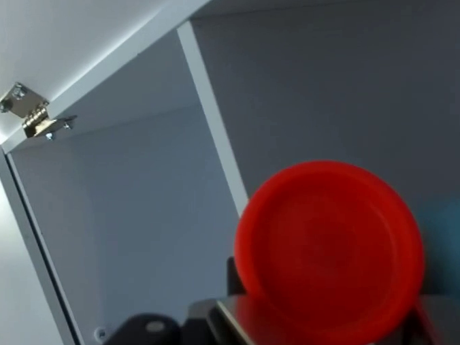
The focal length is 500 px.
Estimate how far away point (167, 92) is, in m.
0.355
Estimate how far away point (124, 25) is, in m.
0.224
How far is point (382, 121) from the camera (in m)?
0.265
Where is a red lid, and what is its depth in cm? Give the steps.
Location: (329, 252)
Edge pixels: (259, 188), (404, 316)
Size in pixels = √((404 - 259)² + (316 - 188)²) = 193 px
True size ≈ 4.7 cm
Distance = focal length × true size / size in pixels = 500 × 4.7 / 193 = 12.2 cm
